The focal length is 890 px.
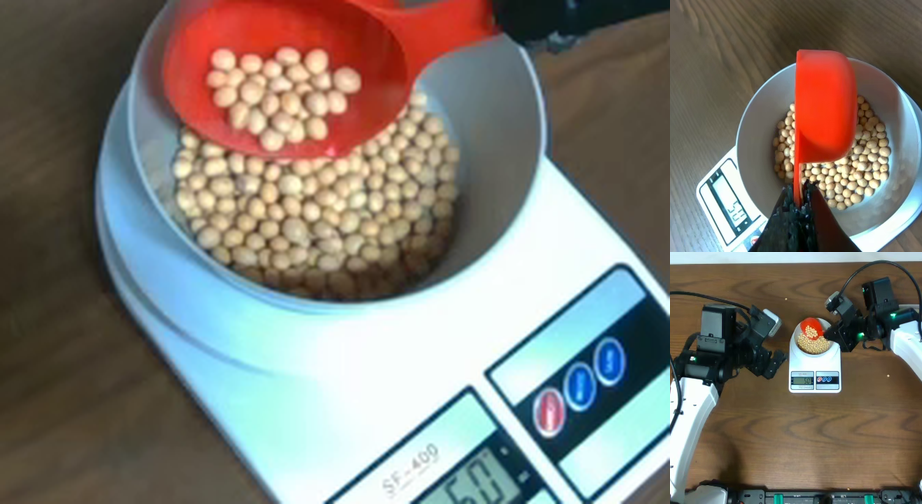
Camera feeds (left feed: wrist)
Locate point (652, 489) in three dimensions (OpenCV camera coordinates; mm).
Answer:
(110, 83, 312)

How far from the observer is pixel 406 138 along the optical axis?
298 millimetres

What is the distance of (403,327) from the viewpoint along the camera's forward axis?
0.967 ft

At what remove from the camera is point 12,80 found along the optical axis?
0.339 metres

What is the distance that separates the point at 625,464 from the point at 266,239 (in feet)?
0.465

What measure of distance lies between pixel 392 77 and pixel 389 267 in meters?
0.067

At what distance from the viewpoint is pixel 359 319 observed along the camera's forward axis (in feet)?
0.919

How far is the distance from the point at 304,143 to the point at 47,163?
0.129 m

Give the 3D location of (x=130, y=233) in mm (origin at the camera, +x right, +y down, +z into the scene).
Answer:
(-65, -5, 276)

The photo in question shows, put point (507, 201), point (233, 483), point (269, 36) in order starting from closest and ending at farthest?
1. point (269, 36)
2. point (507, 201)
3. point (233, 483)

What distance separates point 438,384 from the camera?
0.294m

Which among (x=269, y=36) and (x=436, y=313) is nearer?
(x=269, y=36)

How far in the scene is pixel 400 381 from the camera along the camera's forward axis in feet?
0.956

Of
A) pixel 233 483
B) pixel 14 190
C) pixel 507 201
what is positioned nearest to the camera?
pixel 507 201

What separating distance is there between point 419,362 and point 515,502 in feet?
0.179

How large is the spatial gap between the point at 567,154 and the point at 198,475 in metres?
0.188

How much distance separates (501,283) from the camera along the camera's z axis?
30.9 cm

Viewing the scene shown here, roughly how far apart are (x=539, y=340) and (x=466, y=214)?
2.07 inches

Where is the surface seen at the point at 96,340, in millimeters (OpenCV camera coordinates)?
(-84, 31, 306)

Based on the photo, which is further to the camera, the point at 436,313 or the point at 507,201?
the point at 436,313

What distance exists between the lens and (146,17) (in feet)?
1.169

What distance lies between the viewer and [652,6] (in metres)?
0.209
